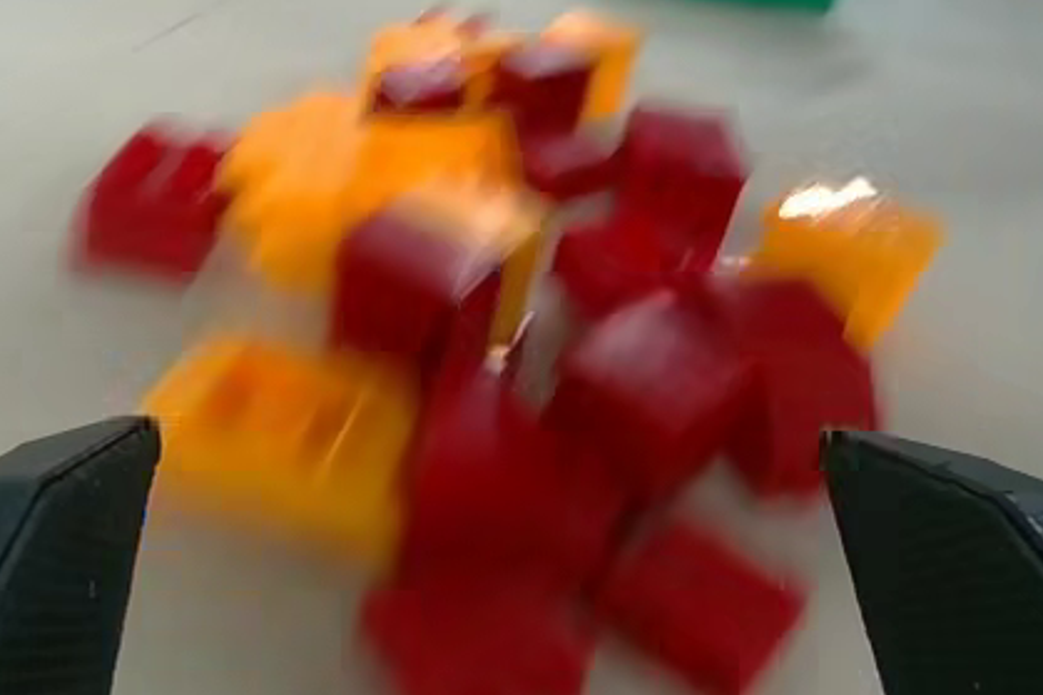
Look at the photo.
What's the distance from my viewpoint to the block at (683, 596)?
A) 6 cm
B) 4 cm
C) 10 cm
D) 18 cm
D) 18 cm
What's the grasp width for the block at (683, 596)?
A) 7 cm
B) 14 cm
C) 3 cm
C) 3 cm
